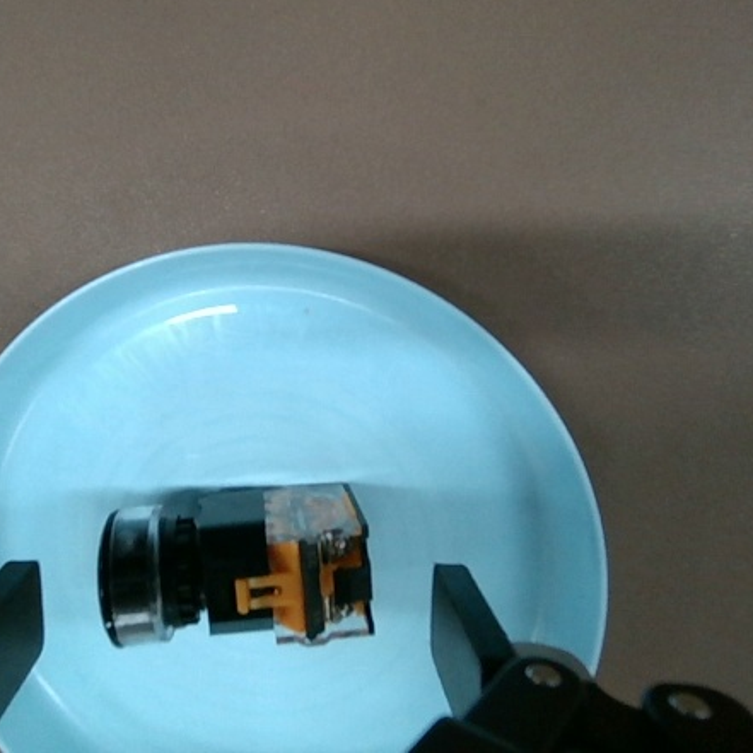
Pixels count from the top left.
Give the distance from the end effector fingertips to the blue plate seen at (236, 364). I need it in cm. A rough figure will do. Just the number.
6

